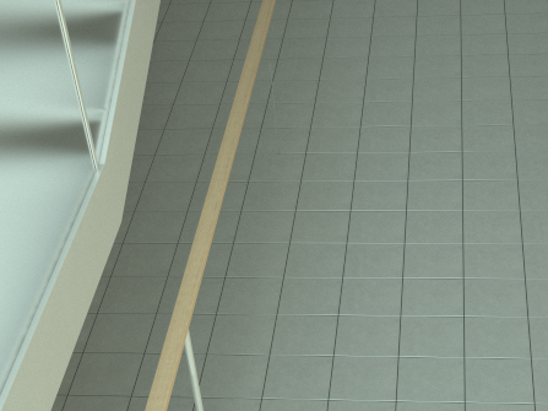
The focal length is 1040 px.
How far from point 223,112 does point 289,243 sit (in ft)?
5.32

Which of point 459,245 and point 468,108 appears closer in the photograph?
point 459,245

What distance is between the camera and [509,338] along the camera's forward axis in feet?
17.1

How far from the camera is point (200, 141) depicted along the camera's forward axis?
7087mm

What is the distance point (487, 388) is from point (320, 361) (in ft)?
2.73

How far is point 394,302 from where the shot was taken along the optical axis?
217 inches

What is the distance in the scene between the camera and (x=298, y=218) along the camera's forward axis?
6244 millimetres

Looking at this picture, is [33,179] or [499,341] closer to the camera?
[33,179]

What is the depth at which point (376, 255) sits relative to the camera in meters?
5.88

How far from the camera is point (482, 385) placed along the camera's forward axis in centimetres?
492

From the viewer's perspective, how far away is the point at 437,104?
7.24 meters

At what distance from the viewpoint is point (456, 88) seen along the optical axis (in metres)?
7.40

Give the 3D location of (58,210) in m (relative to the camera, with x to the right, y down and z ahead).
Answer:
(-0.63, 0.02, 3.16)

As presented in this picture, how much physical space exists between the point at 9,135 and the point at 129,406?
2437 millimetres

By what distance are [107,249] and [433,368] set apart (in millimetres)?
2094

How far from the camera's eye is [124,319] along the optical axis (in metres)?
5.58

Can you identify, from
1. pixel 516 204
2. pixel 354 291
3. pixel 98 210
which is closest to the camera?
pixel 98 210

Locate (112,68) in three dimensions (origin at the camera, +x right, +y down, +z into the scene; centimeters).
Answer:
(-54, -44, 378)

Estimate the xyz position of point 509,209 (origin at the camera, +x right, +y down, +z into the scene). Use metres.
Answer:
(1.35, 0.03, 6.15)

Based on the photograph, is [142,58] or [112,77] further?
[142,58]

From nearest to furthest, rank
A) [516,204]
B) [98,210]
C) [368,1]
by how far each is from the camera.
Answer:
[98,210] → [516,204] → [368,1]

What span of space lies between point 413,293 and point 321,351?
2.14ft

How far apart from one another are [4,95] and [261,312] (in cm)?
290
